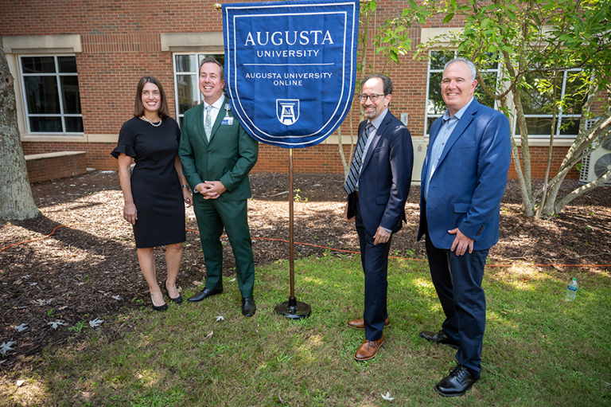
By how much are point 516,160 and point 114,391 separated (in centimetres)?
638

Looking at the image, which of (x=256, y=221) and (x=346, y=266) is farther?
(x=256, y=221)

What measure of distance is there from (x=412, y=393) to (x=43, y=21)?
13436mm

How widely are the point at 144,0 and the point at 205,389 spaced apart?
10994 mm

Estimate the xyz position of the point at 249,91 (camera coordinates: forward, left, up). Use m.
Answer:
(3.34, 0.50, 0.99)

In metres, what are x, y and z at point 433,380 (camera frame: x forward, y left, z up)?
(2.70, -0.91, -1.26)

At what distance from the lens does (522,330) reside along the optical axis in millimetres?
3293

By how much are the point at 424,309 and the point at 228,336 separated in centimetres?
186

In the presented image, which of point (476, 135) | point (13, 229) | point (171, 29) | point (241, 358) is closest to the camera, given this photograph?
point (476, 135)

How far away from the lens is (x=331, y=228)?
19.6ft

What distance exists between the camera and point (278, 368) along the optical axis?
111 inches

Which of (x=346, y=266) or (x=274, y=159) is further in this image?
(x=274, y=159)

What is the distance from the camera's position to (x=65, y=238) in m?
5.41

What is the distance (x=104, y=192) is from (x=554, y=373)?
28.5ft

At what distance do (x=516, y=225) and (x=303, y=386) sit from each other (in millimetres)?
4717

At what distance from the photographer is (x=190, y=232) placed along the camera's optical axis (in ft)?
19.0

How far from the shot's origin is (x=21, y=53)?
37.0 feet

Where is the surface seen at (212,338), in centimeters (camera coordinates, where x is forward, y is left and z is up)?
(317, 78, -113)

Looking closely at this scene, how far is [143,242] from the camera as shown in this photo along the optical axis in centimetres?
343

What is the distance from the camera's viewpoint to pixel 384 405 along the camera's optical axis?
2.48 metres

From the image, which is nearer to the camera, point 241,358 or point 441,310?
point 241,358

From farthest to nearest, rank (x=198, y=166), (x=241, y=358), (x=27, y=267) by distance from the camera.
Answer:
(x=27, y=267), (x=198, y=166), (x=241, y=358)

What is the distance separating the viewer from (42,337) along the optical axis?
3.15 meters
